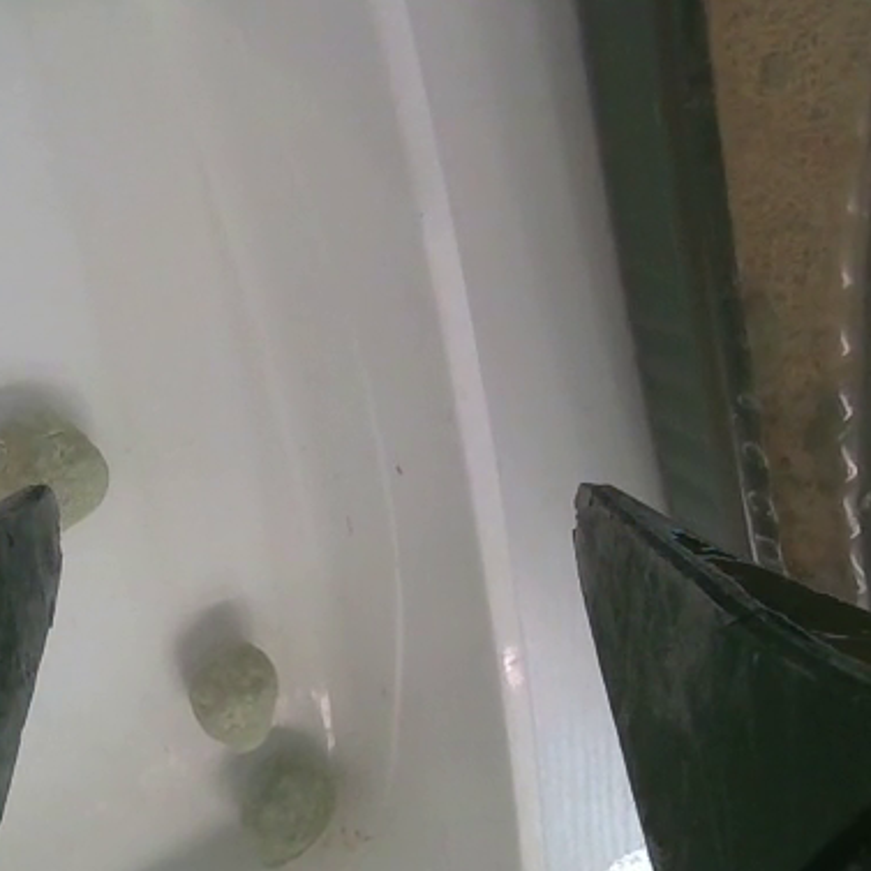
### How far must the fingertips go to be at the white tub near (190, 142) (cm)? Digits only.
13.3

